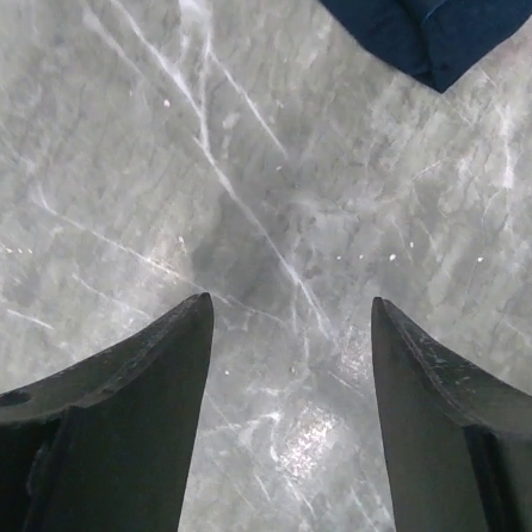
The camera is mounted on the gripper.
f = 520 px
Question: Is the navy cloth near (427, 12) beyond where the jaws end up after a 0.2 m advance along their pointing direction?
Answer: No

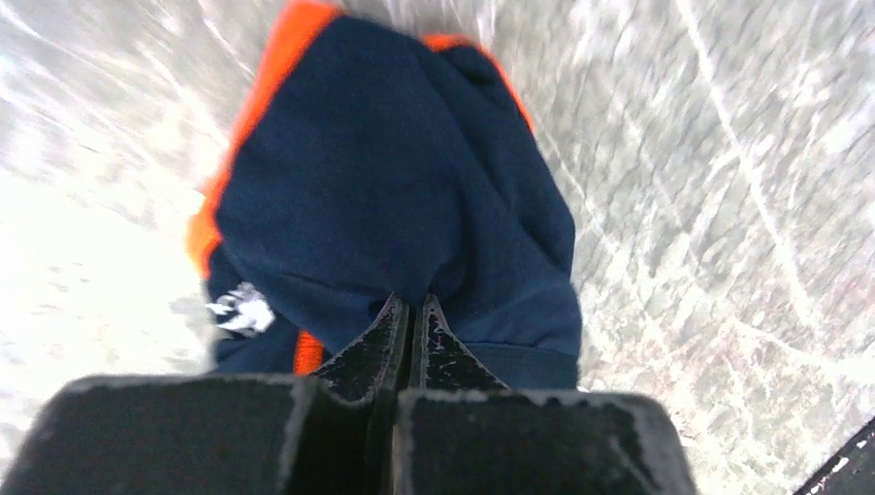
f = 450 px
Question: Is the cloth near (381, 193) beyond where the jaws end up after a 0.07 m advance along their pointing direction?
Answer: No

